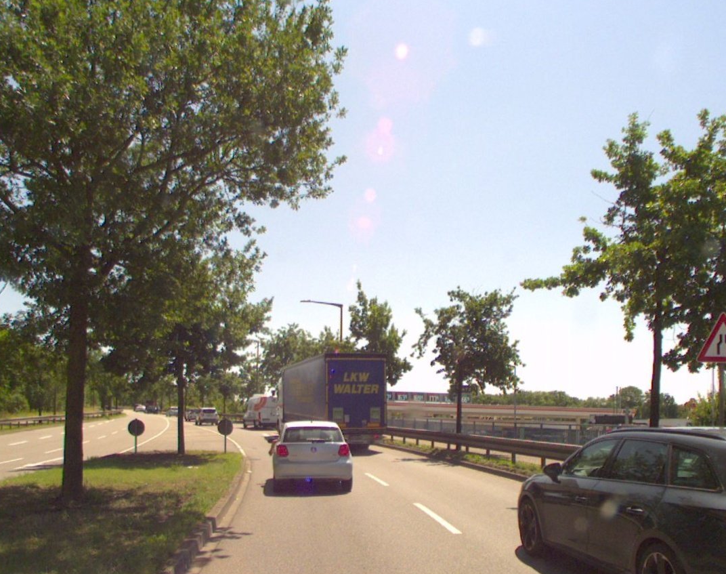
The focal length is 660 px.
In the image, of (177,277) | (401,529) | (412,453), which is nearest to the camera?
(401,529)

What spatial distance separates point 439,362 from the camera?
82.3 feet

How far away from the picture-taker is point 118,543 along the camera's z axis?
6.47m

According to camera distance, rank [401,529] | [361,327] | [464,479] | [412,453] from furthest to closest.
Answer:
[361,327] > [412,453] > [464,479] > [401,529]

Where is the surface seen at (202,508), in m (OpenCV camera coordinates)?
(-2.38, 3.21, 9.19)

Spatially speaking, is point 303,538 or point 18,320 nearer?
point 303,538

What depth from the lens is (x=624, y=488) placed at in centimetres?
527

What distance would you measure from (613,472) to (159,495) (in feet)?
26.5

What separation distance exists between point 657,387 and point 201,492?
8.57 m

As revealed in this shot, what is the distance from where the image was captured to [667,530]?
14.7 feet

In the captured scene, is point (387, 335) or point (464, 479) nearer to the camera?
point (464, 479)

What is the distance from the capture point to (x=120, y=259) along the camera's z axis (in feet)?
32.6

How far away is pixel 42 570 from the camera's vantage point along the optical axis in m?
5.39

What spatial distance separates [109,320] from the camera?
35.1 ft

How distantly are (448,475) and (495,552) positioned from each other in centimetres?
935

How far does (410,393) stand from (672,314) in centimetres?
5702

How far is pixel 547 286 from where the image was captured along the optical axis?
13.6 m

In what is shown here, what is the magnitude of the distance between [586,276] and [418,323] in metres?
13.6

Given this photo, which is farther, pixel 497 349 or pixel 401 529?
pixel 497 349

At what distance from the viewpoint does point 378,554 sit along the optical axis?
6868 millimetres

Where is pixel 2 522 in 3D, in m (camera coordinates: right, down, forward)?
(-4.90, 3.11, 8.19)

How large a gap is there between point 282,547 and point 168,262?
17.4 ft

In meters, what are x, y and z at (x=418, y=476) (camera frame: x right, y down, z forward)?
(1.40, 4.74, 16.30)
